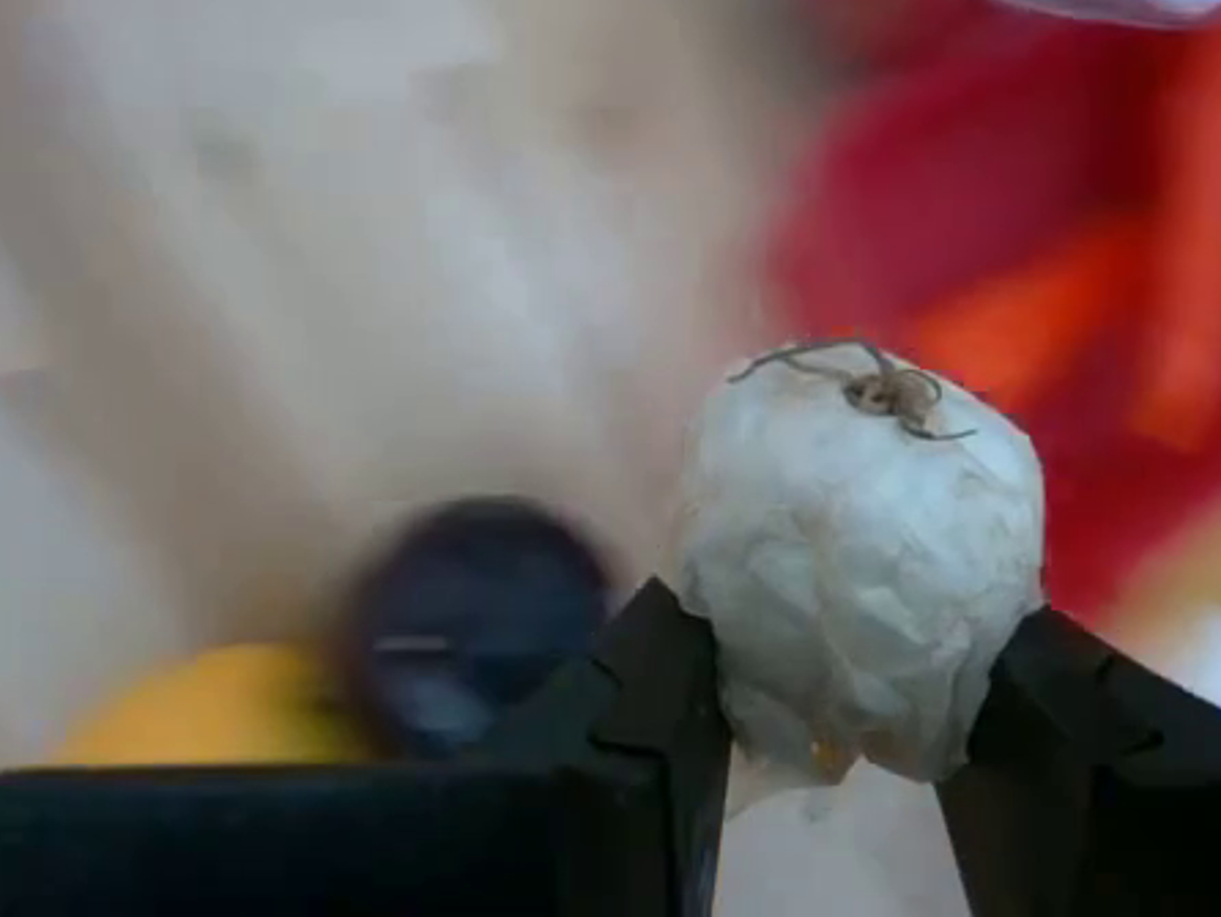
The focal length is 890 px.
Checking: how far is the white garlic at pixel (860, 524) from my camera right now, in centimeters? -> 8.4 centimeters
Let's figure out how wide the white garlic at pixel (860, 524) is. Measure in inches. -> 1.4 inches
